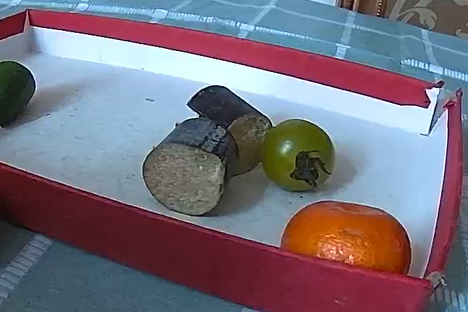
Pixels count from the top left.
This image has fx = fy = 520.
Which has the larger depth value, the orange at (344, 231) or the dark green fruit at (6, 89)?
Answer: dark green fruit
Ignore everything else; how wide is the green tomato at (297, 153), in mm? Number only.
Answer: 33
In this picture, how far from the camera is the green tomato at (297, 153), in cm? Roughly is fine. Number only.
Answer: 23
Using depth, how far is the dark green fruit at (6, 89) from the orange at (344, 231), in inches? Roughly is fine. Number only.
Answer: 8
